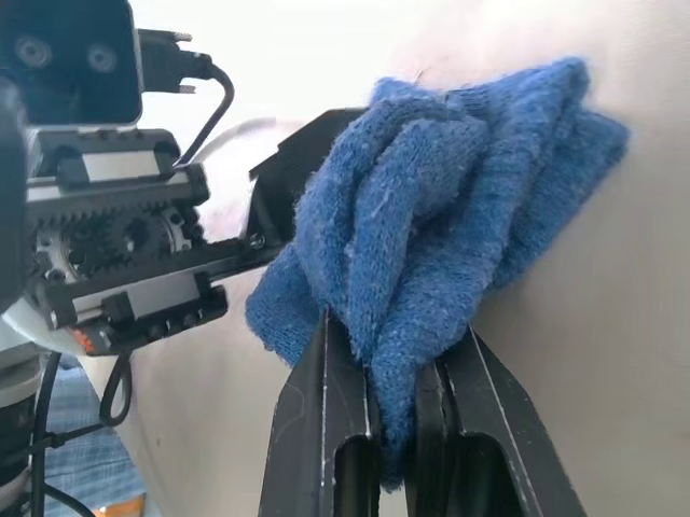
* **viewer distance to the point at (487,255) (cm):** 7.2
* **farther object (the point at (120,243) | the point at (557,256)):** point at (120,243)
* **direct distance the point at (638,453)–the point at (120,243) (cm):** 13.4
